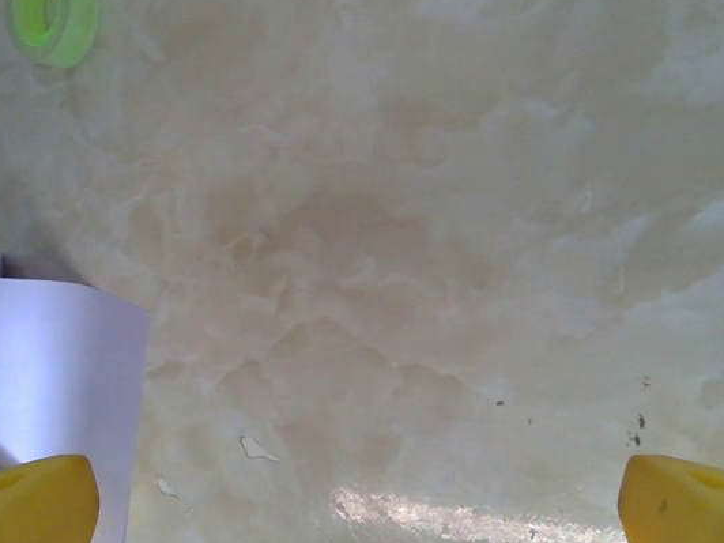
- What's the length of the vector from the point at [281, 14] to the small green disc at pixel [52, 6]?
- 11.5cm
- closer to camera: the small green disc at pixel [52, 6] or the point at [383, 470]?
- the point at [383, 470]
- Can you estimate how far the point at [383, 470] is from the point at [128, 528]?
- 13.0cm
